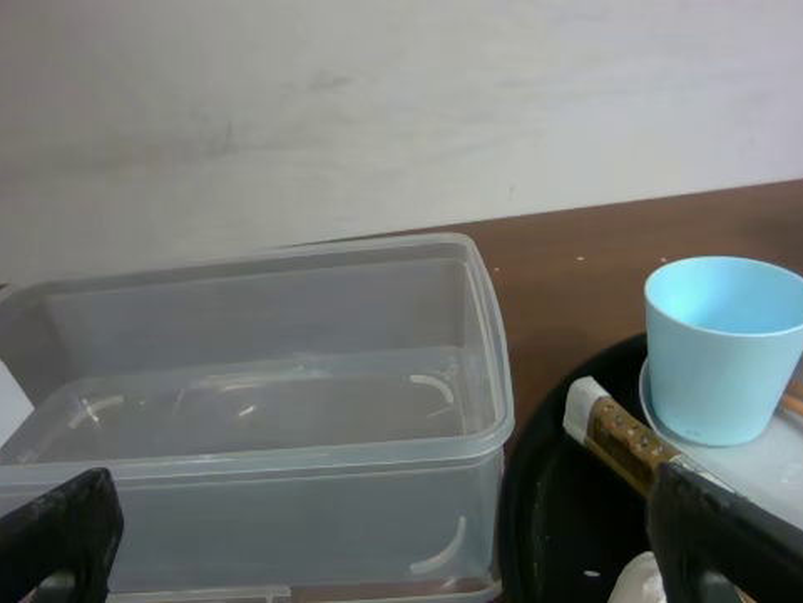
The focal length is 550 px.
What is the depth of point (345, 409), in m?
0.367
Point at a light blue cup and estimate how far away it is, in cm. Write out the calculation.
Position in the image: (733, 309)
Endpoints: (734, 258), (734, 443)
Size in pixels = 443 - 258 = 185 px
Physical size: about 10.1 cm
Depth = focal length * physical size / size in pixels = 550 * 10.1 / 185 = 30.0 cm
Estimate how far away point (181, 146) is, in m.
0.572
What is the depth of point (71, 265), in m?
0.637
